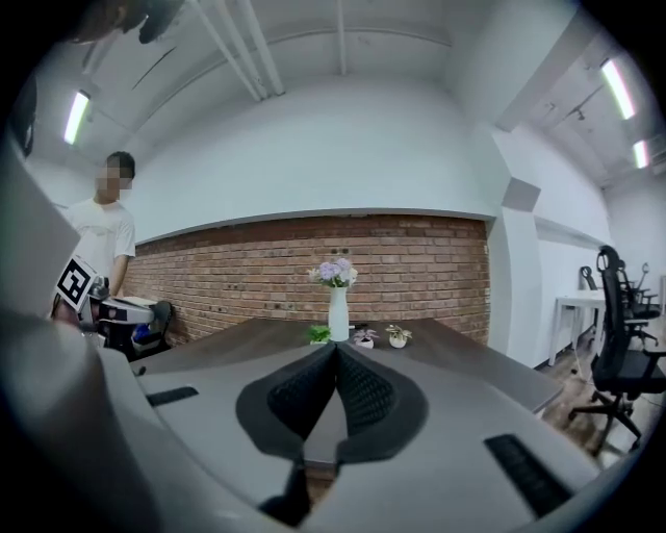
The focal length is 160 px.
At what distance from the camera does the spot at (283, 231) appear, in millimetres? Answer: 1015 mm
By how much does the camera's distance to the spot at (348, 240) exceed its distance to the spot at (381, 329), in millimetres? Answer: 209 mm
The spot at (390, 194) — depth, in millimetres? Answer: 835 mm
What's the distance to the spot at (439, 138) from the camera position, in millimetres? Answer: 831 mm
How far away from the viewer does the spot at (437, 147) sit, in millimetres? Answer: 829 mm
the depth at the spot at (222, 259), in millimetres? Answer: 1047 mm
